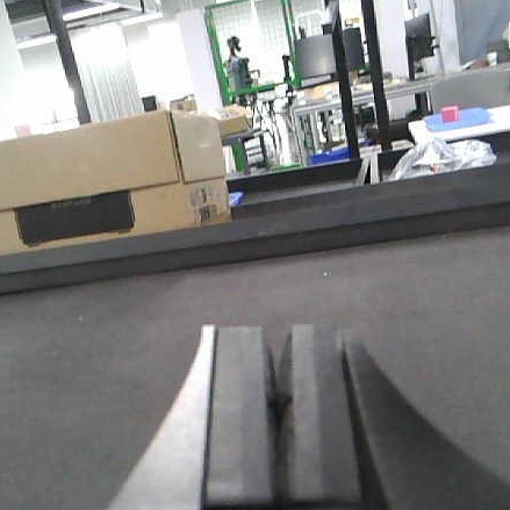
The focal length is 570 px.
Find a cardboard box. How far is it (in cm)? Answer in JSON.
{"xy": [145, 173], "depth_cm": 103.2}
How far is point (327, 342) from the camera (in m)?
0.106
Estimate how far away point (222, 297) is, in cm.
87.3
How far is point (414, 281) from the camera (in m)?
0.786
